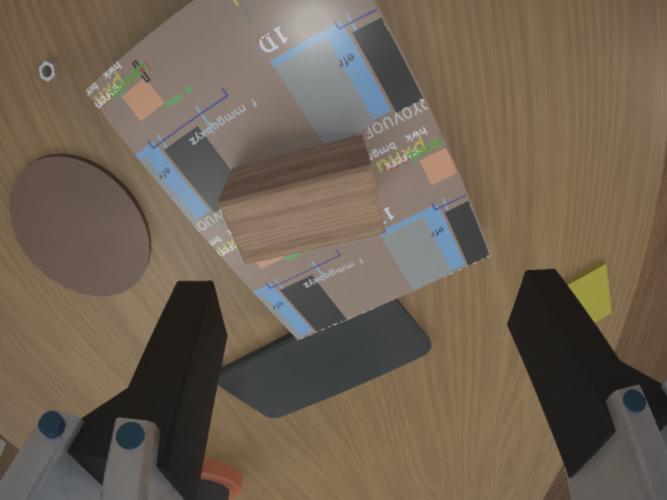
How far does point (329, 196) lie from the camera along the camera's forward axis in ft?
0.499

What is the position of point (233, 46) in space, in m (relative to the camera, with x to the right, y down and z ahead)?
(-0.040, -0.083, 0.149)

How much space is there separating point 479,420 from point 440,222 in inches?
10.20

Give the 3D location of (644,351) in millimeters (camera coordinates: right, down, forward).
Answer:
(1347, 438, 1386)

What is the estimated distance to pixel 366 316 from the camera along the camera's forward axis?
0.843 ft

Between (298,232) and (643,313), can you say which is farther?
(643,313)

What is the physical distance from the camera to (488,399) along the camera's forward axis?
34.2 centimetres

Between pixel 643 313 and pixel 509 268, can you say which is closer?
pixel 509 268

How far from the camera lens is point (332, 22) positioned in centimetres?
14.6

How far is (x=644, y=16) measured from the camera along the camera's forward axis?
0.153m

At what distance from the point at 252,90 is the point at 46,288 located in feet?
0.705

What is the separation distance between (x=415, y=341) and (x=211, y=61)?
214 mm

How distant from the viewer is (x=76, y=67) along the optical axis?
0.536 ft

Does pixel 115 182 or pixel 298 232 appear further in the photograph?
pixel 115 182

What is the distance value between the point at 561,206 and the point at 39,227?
0.324 meters

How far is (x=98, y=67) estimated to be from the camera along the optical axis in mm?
165

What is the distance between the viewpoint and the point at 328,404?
33.0 centimetres
